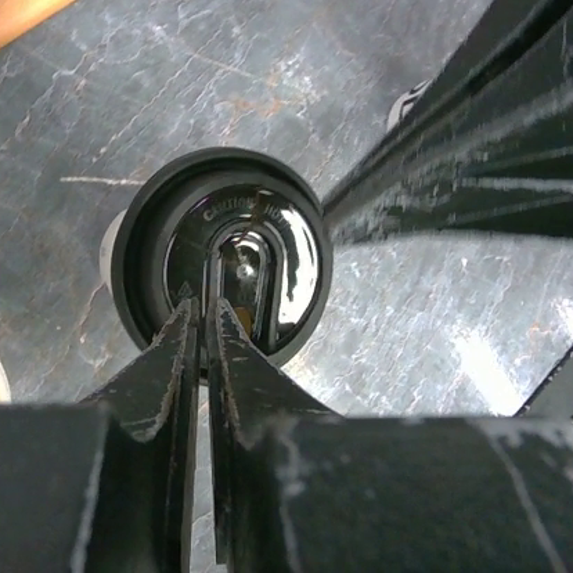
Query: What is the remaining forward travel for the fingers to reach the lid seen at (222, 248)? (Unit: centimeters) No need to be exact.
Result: 4 centimeters
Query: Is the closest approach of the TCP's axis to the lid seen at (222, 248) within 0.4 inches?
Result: Nope
